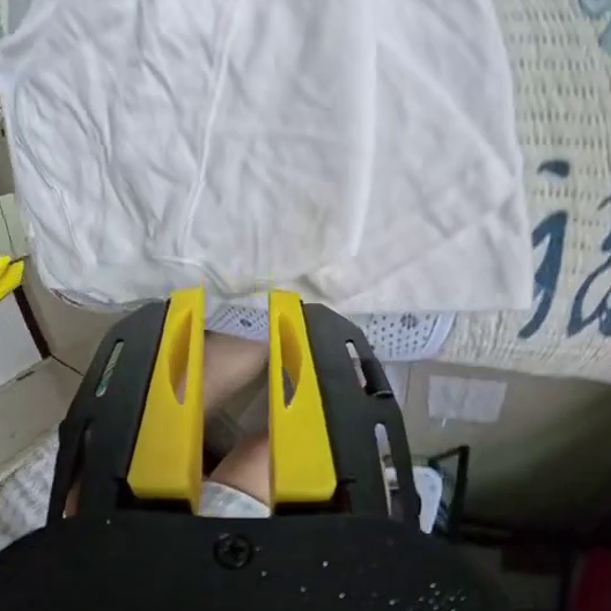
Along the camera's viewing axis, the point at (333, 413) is 0.08 m out.
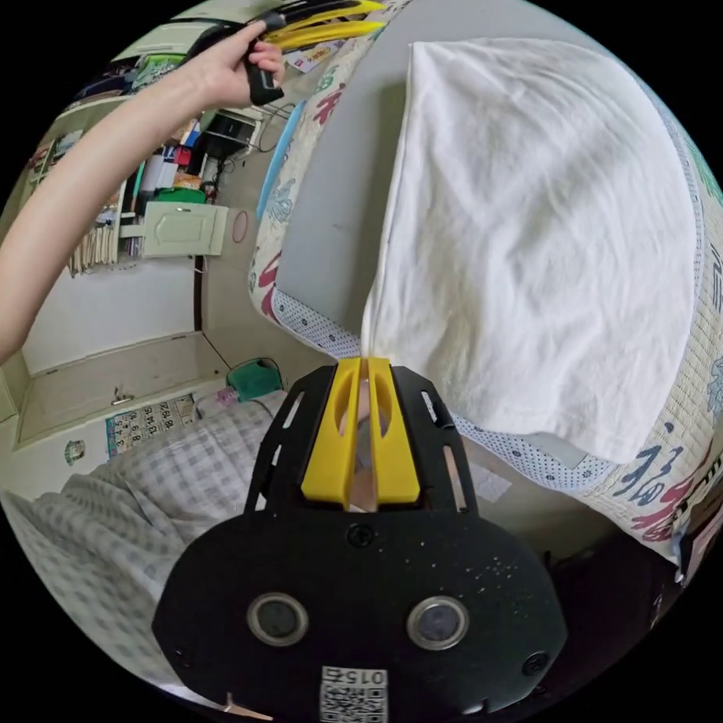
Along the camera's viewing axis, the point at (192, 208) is 1.10 m out.
